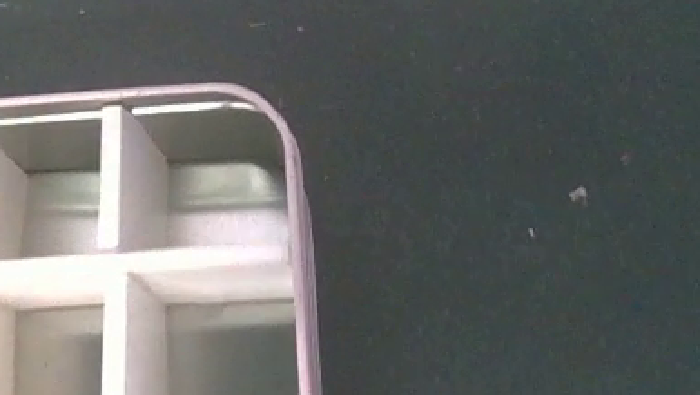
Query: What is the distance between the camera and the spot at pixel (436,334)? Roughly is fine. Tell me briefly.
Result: Looks like 9 inches.
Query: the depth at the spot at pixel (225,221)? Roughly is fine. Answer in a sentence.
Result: The spot at pixel (225,221) sits about 10 inches away.
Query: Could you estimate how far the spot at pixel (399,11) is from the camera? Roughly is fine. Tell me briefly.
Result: Close to 11 inches.
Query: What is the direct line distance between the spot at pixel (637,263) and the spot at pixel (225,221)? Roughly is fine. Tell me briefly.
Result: Around 5 inches, point to point.
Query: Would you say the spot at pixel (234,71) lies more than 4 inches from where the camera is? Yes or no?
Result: Yes
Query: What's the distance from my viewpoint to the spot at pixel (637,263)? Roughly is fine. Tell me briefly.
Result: Roughly 10 inches.
